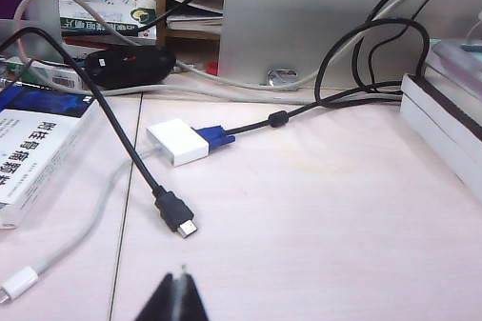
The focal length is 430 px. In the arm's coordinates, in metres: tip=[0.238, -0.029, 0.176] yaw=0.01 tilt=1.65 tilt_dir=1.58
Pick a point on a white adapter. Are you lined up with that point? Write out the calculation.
White adapter: at (179, 142)
Where the gripper would land, going straight down: below the picture
Offset right in the picture ≈ -0.026 m
Offset up in the picture ≈ 0.298 m
Picture right, in the arm's axes = (cos(yaw), sin(yaw)) = (cos(0.01), sin(0.01)) = (1.000, 0.010)
Picture up, in the arm's axes = (-sin(yaw), cos(yaw)) = (-0.010, 1.000)
Move = offset right × picture right + offset up × picture up = -0.026 × (1.000, 0.010) + 0.298 × (-0.010, 1.000) = (-0.029, 0.298) m
Target = tip + move = (0.238, -0.029) + (-0.029, 0.298) = (0.209, 0.269) m
Length of the move = √((-0.029)² + 0.298²) = 0.299 m
Lined up (within 0.02 m)? 0.299 ≥ 0.02, so no
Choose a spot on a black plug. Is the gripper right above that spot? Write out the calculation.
Black plug: at (176, 217)
Where the gripper would land, going straight down: below the picture
Offset right in the picture ≈ -0.018 m
Offset up in the picture ≈ 0.197 m
Picture right, in the arm's axes = (cos(yaw), sin(yaw)) = (cos(0.01), sin(0.01)) = (1.000, 0.010)
Picture up, in the arm's axes = (-sin(yaw), cos(yaw)) = (-0.010, 1.000)
Move = offset right × picture right + offset up × picture up = -0.018 × (1.000, 0.010) + 0.197 × (-0.010, 1.000) = (-0.020, 0.197) m
Target = tip + move = (0.238, -0.029) + (-0.020, 0.197) = (0.218, 0.168) m
Length of the move = √((-0.020)² + 0.197²) = 0.198 m
Lined up (within 0.02 m)? 0.198 ≥ 0.02, so no
